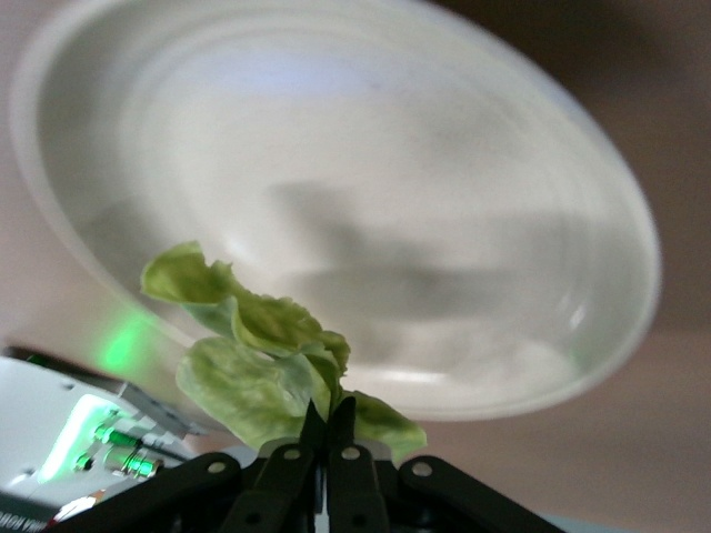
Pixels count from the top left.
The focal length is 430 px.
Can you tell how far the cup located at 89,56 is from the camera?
not in the image

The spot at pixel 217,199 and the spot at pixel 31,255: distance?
16.2 cm

